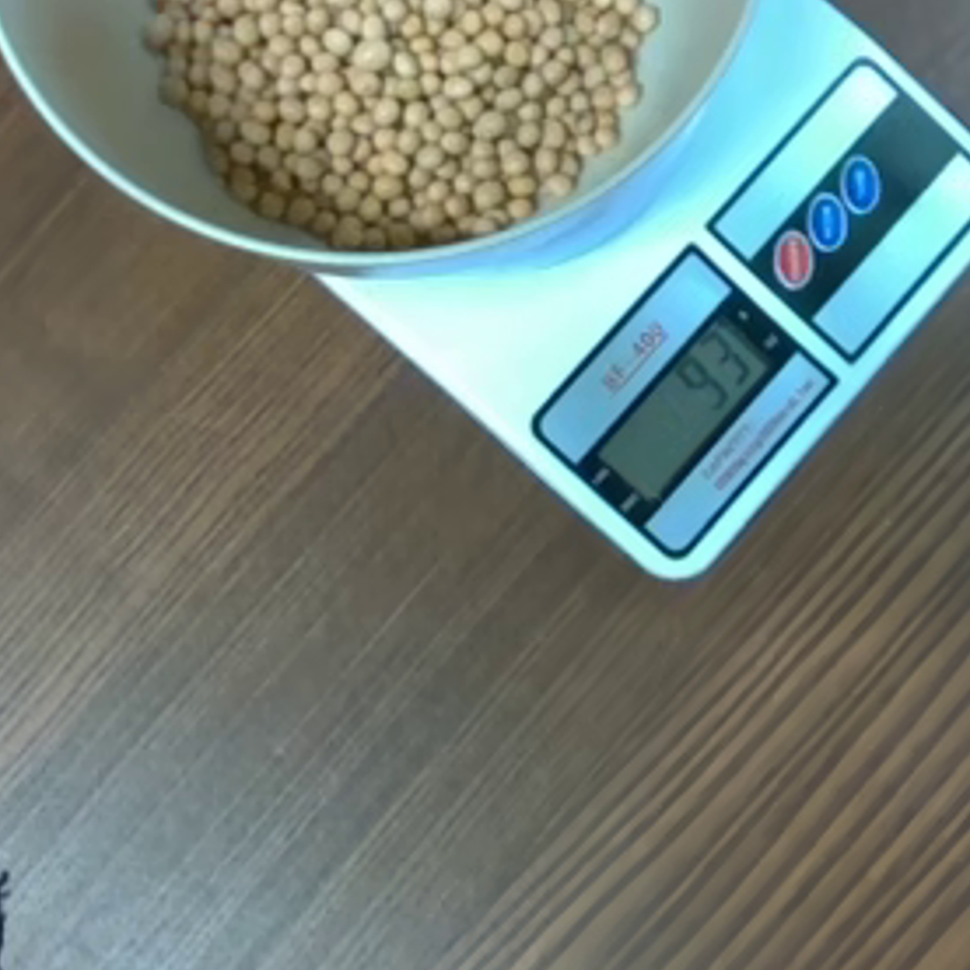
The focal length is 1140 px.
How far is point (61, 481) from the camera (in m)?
0.321
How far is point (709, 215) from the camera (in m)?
0.308
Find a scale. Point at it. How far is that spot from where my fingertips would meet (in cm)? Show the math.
Where the fingertips would meet: at (541, 889), depth: about 9.5 cm
Scale: at (663, 355), depth: about 30.6 cm
Ahead = object depth - fingertip depth = 30.6 - 9.5 = 21.1 cm
Right of the fingertips: about 3.1 cm
Down from the fingertips: about -6.9 cm
Straight-line distance = sqrt(ahead^2 + right^2 + down^2) = sqrt(21.1^2 + 3.1^2 + (-6.9)^2) = 22.4 cm
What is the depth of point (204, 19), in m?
0.283
